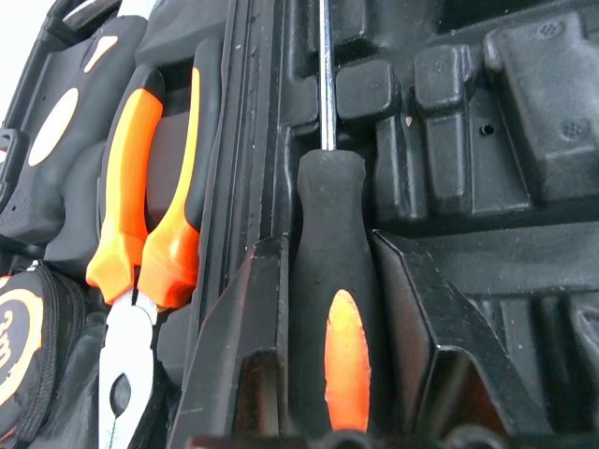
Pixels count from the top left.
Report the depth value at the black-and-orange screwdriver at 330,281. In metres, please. It's about 0.079 m away.
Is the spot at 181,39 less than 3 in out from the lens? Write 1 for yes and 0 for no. 0
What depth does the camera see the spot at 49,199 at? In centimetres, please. I'd say 14.1 cm.
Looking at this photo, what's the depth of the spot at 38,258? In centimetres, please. It's roughly 14.7 cm from the lens.
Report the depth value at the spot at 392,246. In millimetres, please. Around 83 mm.
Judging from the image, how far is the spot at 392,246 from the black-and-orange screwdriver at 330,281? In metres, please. About 0.016 m.
